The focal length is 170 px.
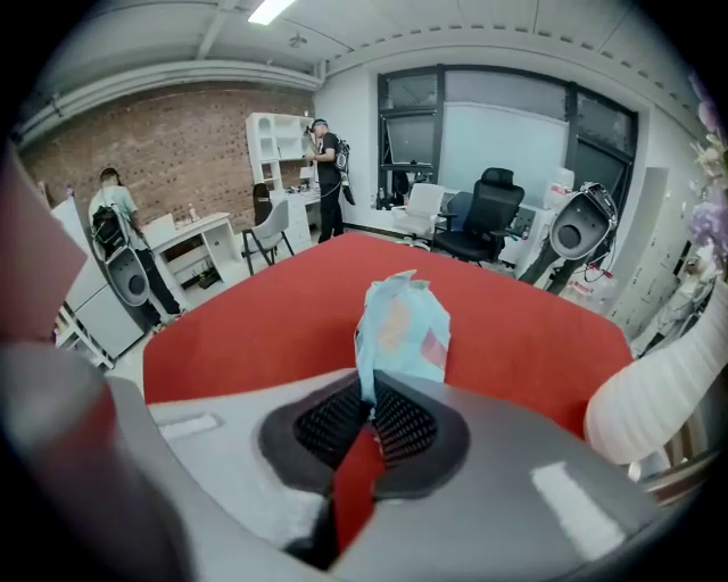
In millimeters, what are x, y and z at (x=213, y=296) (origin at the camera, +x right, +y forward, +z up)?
(-1688, 1519, -92)

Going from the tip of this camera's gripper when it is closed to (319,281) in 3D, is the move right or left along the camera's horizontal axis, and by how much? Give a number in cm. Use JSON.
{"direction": "left", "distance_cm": 8.2}

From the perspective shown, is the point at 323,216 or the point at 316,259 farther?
the point at 323,216

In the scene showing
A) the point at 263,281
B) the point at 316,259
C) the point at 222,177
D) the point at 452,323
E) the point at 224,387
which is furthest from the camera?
the point at 222,177

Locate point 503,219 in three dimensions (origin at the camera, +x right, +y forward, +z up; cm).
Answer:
(122.5, 125.3, 61.1)

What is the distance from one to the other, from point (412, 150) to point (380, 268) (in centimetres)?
281.1

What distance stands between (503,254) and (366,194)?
218.4 centimetres

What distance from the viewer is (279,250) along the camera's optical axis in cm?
227.0

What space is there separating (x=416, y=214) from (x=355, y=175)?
1.22m

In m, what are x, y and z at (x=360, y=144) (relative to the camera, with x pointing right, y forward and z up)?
(-0.108, 2.155, 2.155)

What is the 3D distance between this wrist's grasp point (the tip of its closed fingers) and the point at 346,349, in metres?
0.09

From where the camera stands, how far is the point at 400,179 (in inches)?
98.68

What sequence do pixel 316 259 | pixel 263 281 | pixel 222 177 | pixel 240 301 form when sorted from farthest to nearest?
pixel 222 177 > pixel 316 259 > pixel 263 281 > pixel 240 301

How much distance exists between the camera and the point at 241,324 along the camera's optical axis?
0.22 meters

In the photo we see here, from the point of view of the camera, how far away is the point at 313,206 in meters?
2.73

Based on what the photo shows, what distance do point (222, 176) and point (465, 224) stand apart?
3034 mm

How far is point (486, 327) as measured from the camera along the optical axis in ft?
0.69

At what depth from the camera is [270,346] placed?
0.20m

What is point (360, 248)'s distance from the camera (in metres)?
0.43

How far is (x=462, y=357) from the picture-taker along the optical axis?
0.589 feet

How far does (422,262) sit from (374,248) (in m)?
0.13

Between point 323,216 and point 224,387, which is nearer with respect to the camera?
point 224,387

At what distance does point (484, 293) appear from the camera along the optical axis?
0.894 ft

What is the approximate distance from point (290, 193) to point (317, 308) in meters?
2.46

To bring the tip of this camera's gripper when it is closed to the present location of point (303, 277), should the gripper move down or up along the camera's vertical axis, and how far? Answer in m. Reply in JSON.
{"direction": "up", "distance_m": 0.072}

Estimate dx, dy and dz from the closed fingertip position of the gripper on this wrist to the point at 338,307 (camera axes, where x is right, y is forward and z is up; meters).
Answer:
(-0.036, 0.148, 0.023)

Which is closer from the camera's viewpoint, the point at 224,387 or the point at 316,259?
the point at 224,387
